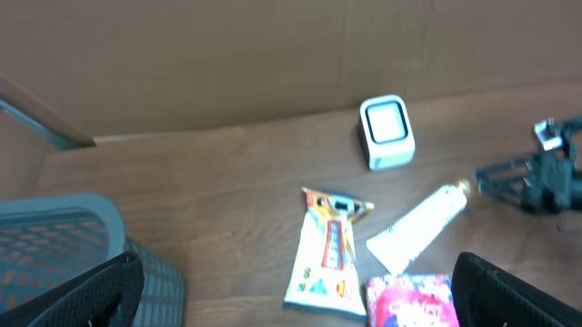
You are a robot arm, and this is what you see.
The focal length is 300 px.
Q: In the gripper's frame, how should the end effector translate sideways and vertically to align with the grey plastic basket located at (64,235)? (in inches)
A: left 12.4 in, then down 7.7 in
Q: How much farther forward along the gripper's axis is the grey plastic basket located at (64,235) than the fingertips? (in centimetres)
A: 24.8 cm
